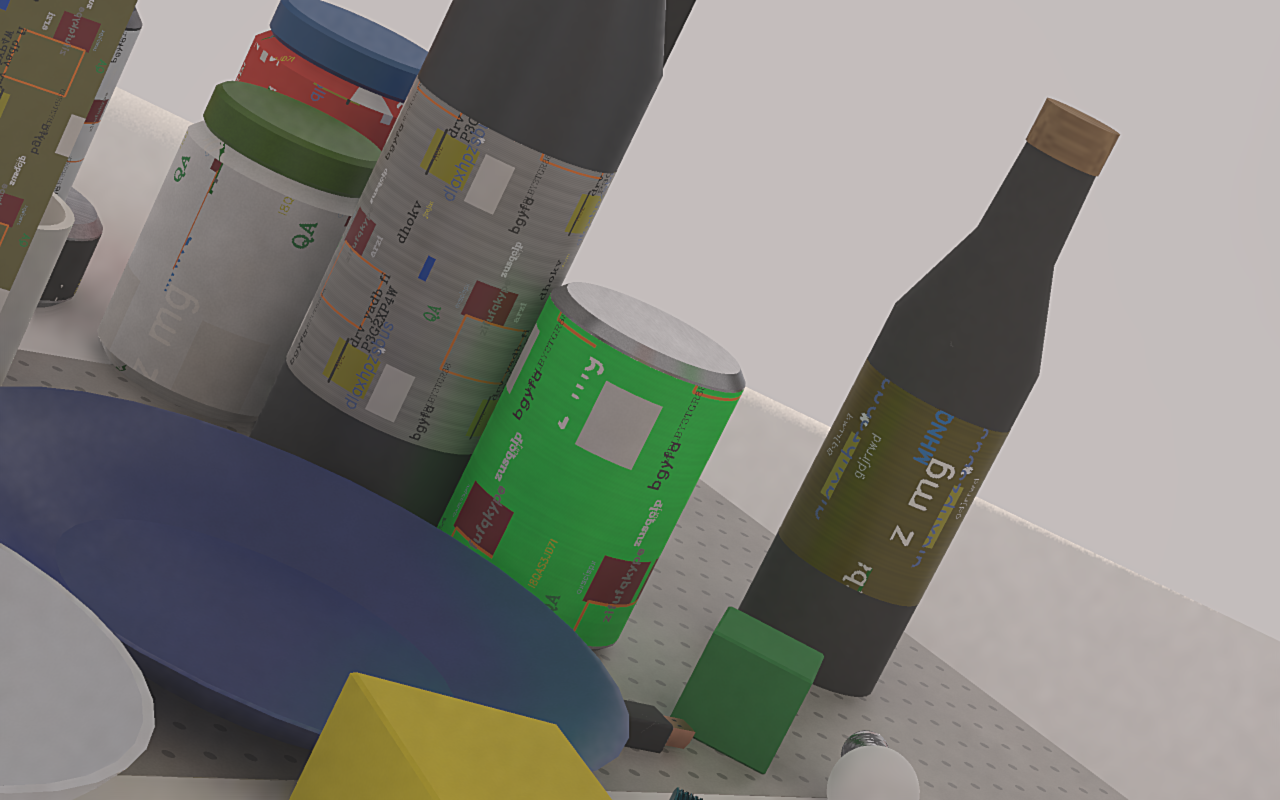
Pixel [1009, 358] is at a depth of 112.0 cm.
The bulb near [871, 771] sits 100.0 cm from the camera.
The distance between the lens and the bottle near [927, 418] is 112.1 cm.
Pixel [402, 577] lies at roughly 100.5 cm from the camera.
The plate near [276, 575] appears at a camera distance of 97.6 cm.
